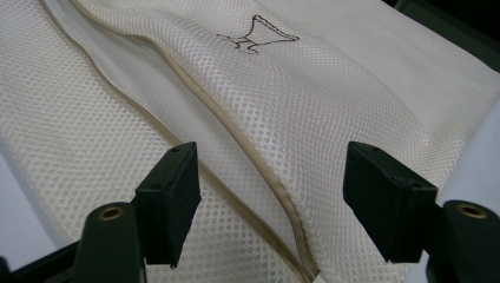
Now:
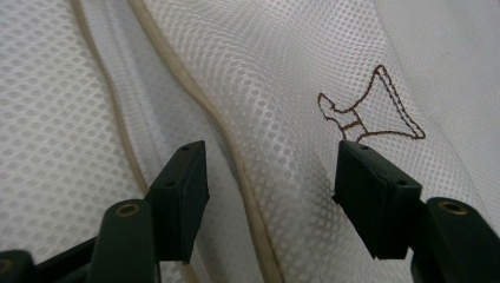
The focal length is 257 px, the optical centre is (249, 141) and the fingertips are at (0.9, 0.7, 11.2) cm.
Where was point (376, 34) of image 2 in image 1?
[248, 3]
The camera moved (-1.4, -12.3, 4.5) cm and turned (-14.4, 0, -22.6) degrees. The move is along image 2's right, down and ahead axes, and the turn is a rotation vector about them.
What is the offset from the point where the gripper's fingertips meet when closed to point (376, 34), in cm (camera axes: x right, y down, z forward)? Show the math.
In image 1: (248, 3)
Lens distortion: small
Without the rotation = (248, 3) rotated by (14.4, 0, 22.6) degrees = (325, -81)
Disparity in y = -81 - 34 = -115 px
Pixels from centre = -81 - 141 = -222 px
Depth = (focal length * move down - pixels from centre * move ahead) / disparity = (257 * (-12.3) - (-222) * 4.5) / (-115) = (-3161.1 - (-999)) / (-115) = -2162.1 / (-115) = 18.8 cm
Right of the camera = (x - centre x) * depth / focal length = (376 - 249) * 18.8 / 257 = 9.3 cm
Down from the camera = (y - centre y) * depth / focal length = (34 - 141) * 18.8 / 257 = -7.8 cm
Offset = (right, down, depth) - fingertips = (9.3, -7.8, 18.8) - (0.9, 0.7, 11.2) = (8.4, -8.5, 7.6) cm
If I closed now, would that point be between the fingertips? no
